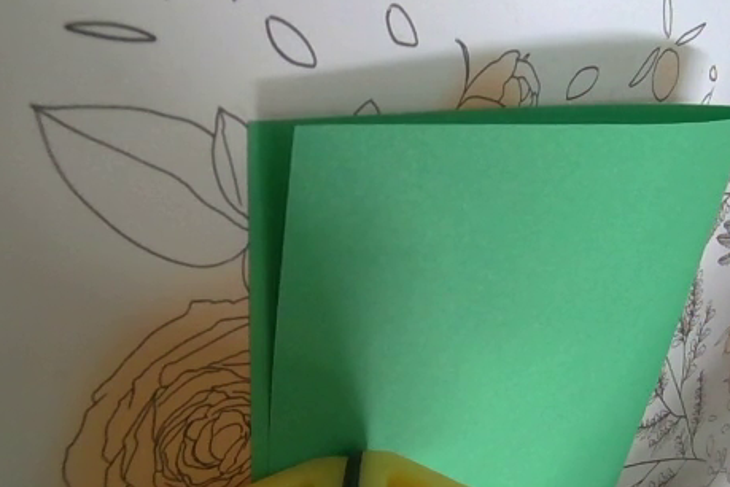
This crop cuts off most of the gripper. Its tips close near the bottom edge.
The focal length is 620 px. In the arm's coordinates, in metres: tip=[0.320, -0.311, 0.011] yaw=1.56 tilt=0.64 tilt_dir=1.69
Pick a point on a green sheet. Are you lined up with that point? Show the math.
Green sheet: pixel (471, 279)
Going straight down, the gripper lands at: (345, 482)
Error right in the image ≈ 0.019 m
Error up in the image ≈ 0.030 m
Image right, in the arm's axes = (cos(yaw), sin(yaw)) = (cos(1.56), sin(1.56)) = (0.011, 1.000)
Image up, in the arm's axes = (-sin(yaw), cos(yaw)) = (-1.000, 0.011)
Move = error right × image right + error up × image up = 0.019 × (0.011, 1.000) + 0.030 × (-1.000, 0.011) = (-0.030, 0.019) m
Target = tip + move = (0.320, -0.311) + (-0.030, 0.019) = (0.290, -0.292) m
Distance to move = √((-0.030)² + 0.019²) = 0.036 m
Lined up (within 0.02 m)? 0.036 ≥ 0.02, so no
